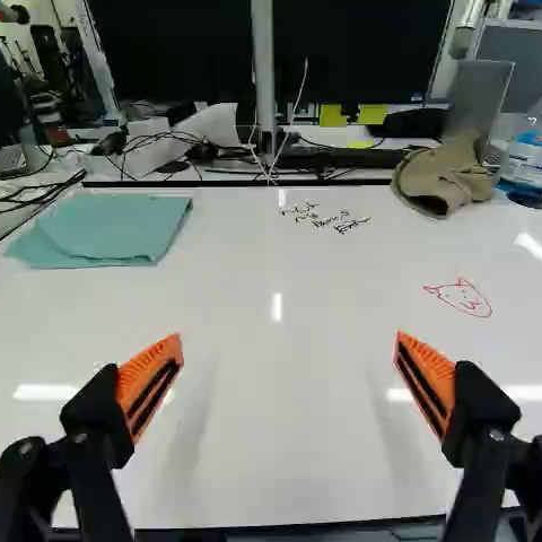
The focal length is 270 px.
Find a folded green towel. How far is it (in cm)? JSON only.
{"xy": [105, 229], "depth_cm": 44.1}
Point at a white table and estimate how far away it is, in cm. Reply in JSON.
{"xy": [286, 452], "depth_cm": 21.0}
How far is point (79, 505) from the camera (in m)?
0.082
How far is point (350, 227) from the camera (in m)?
0.485
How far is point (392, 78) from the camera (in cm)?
64.6
